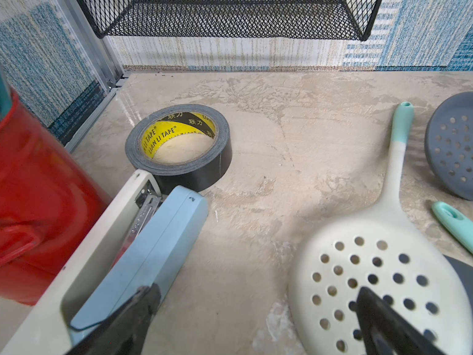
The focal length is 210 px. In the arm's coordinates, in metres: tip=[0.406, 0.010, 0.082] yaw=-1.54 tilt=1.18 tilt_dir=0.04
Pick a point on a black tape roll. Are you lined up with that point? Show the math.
Black tape roll: pixel (178, 143)
Going straight down, the gripper lands at: (256, 319)
Gap right in the image ≈ -0.092 m
Gap up in the image ≈ 0.166 m
Image right, in the arm's axes = (cos(yaw), sin(yaw)) = (cos(-1.54), sin(-1.54)) = (0.031, -1.000)
Image up, in the arm's axes = (-sin(yaw), cos(yaw)) = (1.000, 0.031)
Move = gap right × image right + gap up × image up = -0.092 × (0.031, -1.000) + 0.166 × (1.000, 0.031) = (0.163, 0.097) m
Target = tip + move = (0.406, 0.010) + (0.163, 0.097) = (0.569, 0.107) m
Length of the move = √(0.163² + 0.097²) = 0.190 m
Lined up (within 0.02 m)? 0.190 ≥ 0.02, so no
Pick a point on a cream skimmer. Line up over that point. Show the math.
Cream skimmer: pixel (369, 274)
Going straight down, the gripper lands at: (256, 319)
Gap right in the image ≈ 0.069 m
Gap up in the image ≈ 0.017 m
Image right, in the arm's axes = (cos(yaw), sin(yaw)) = (cos(-1.54), sin(-1.54)) = (0.031, -1.000)
Image up, in the arm's axes = (-sin(yaw), cos(yaw)) = (1.000, 0.031)
Move = gap right × image right + gap up × image up = 0.069 × (0.031, -1.000) + 0.017 × (1.000, 0.031) = (0.019, -0.068) m
Target = tip + move = (0.406, 0.010) + (0.019, -0.068) = (0.425, -0.058) m
Length of the move = √(0.019² + (-0.068)²) = 0.071 m
Already lined up (within 0.02 m)? 0.071 ≥ 0.02, so no
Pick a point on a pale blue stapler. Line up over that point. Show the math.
Pale blue stapler: pixel (149, 248)
Going straight down, the gripper lands at: (256, 319)
Gap right in the image ≈ -0.070 m
Gap up in the image ≈ 0.032 m
Image right, in the arm's axes = (cos(yaw), sin(yaw)) = (cos(-1.54), sin(-1.54)) = (0.031, -1.000)
Image up, in the arm's axes = (-sin(yaw), cos(yaw)) = (1.000, 0.031)
Move = gap right × image right + gap up × image up = -0.070 × (0.031, -1.000) + 0.032 × (1.000, 0.031) = (0.030, 0.071) m
Target = tip + move = (0.406, 0.010) + (0.030, 0.071) = (0.436, 0.081) m
Length of the move = √(0.030² + 0.071²) = 0.077 m
Already lined up (within 0.02 m)? 0.077 ≥ 0.02, so no
